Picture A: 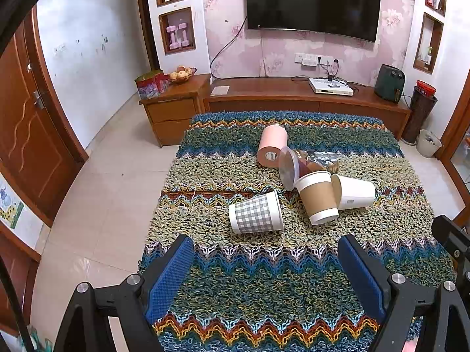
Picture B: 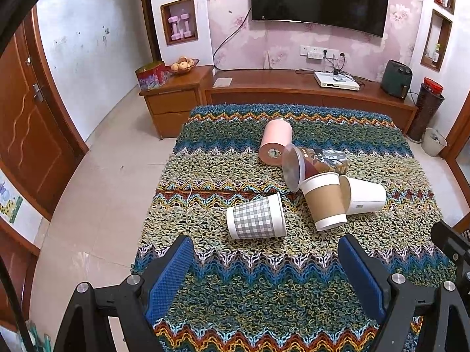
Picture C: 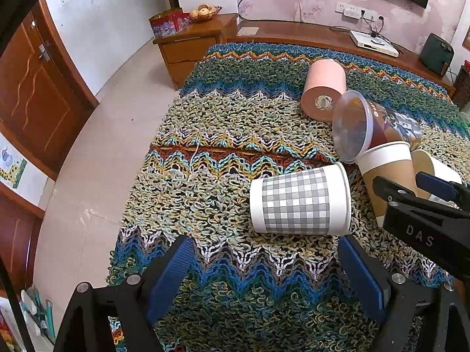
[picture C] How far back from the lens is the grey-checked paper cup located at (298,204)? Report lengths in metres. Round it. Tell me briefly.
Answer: Approximately 0.16 m.
